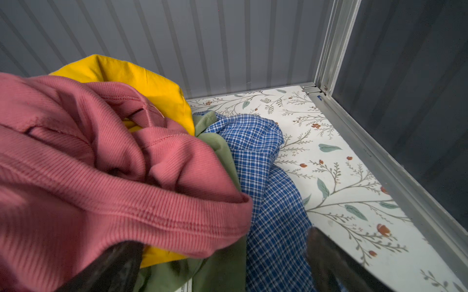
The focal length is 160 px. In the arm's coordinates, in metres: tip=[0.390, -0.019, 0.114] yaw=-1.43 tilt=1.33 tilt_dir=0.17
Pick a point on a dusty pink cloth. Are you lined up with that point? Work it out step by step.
Dusty pink cloth: at (168, 201)
Spot straight below the gripper: (224, 237)
Error right in the image ≈ -0.030 m
Error up in the image ≈ 0.011 m
Image right, in the arm's axes = (cos(yaw), sin(yaw)) = (cos(-1.43), sin(-1.43)) = (0.140, -0.990)
Image up, in the arm's axes = (-sin(yaw), cos(yaw)) = (0.990, 0.140)
Move = error right · image right + error up · image up = -0.030 · (0.140, -0.990) + 0.011 · (0.990, 0.140) = (0.007, 0.031) m
Target = tip + move = (0.390, -0.019) + (0.007, 0.031) = (0.397, 0.012) m
Distance to move = √(0.007² + 0.031²) = 0.032 m
Lined up (within 0.02 m)? 0.032 ≥ 0.02, so no
